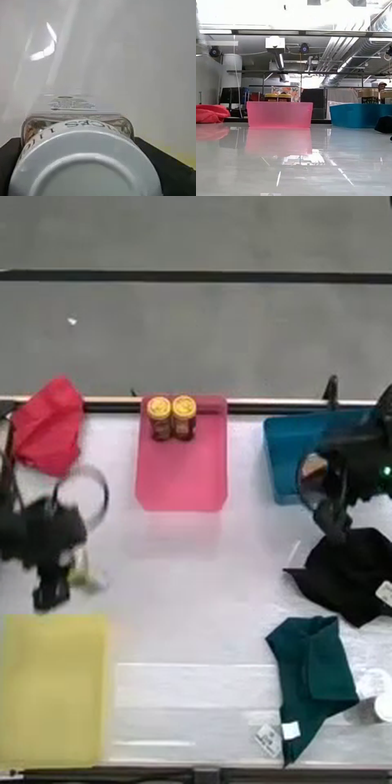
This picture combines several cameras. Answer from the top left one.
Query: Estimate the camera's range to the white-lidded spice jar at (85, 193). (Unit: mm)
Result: 74 millimetres
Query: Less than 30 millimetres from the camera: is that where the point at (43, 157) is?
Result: no
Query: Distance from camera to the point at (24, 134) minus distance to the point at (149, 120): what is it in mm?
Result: -266 millimetres
